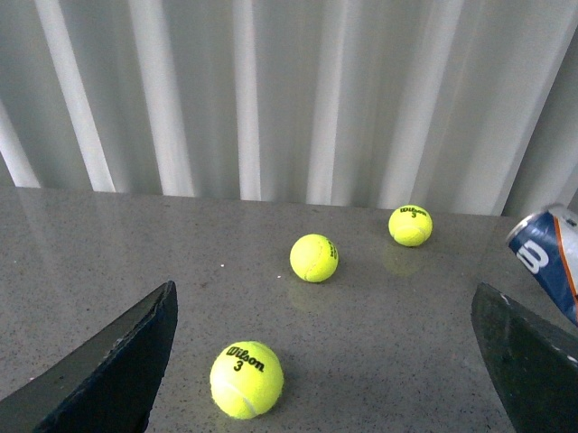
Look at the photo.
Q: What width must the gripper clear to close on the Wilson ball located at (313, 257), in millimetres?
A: 66 mm
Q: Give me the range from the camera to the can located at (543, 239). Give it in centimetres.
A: It's about 37.0 cm away.
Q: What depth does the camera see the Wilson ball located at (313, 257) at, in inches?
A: The camera is 18.9 in from the Wilson ball located at (313, 257).
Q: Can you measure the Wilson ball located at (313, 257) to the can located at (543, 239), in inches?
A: ~10.1 in
